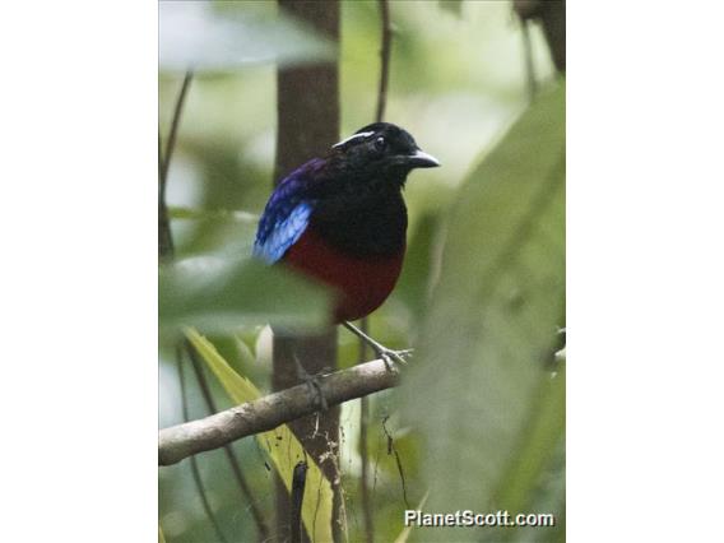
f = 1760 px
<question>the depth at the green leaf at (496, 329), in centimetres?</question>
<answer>81.8 centimetres from the camera.</answer>
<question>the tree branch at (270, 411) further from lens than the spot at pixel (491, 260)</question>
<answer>yep</answer>
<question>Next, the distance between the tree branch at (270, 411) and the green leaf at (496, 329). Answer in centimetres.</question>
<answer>Best guess: 18.9 centimetres.</answer>
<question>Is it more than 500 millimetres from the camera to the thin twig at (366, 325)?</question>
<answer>yep</answer>
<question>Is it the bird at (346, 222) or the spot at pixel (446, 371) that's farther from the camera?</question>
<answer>The bird at (346, 222) is the more distant one.</answer>
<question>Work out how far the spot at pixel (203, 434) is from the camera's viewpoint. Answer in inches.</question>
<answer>Roughly 37.7 inches from the viewpoint.</answer>
